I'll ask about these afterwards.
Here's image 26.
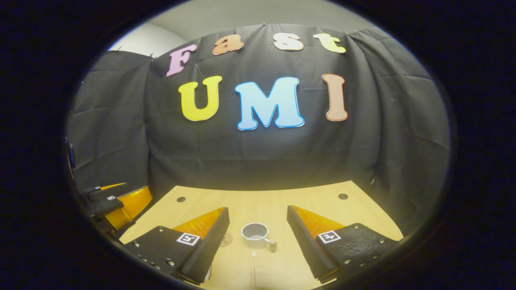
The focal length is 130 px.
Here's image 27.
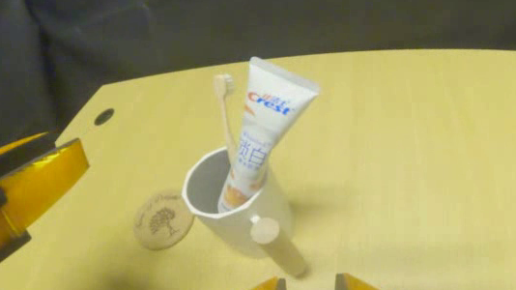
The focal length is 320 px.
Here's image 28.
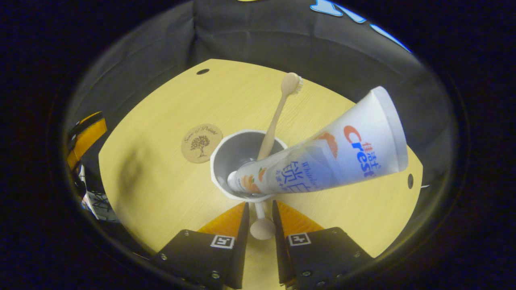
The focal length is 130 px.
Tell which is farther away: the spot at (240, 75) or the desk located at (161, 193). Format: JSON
{"estimate": "spot at (240, 75)"}

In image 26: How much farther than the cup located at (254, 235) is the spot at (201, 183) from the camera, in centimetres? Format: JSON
{"estimate_cm": 44.4}

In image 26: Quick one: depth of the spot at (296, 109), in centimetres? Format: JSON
{"estimate_cm": 62.2}

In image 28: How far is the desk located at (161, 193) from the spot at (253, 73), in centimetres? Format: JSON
{"estimate_cm": 49.4}

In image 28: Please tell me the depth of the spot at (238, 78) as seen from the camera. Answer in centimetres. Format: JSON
{"estimate_cm": 37.5}

